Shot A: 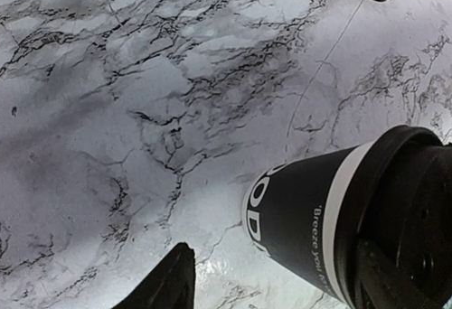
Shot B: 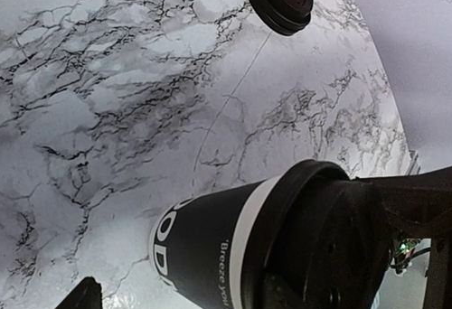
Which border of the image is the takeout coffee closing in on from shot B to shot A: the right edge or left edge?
right edge
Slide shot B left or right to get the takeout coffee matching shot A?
right
